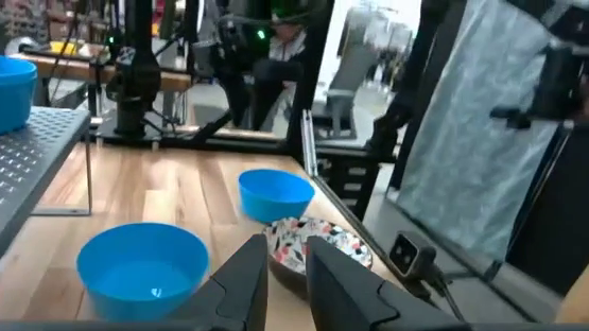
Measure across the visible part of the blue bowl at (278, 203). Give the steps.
Real span: about 11.4 cm
Opposite edges: (240, 195), (313, 195)
Span in pixels = 313 - 240 = 73 px
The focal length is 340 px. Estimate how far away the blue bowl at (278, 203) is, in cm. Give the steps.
Depth = focal length * real span / span in pixels = 340 * 11.4 / 73 = 53.1 cm
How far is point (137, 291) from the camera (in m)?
0.35
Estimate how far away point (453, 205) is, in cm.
262.0
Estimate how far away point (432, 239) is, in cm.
269.9
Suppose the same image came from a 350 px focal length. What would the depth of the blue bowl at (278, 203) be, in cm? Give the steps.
Depth = focal length * real span / span in pixels = 350 * 11.4 / 73 = 54.7 cm
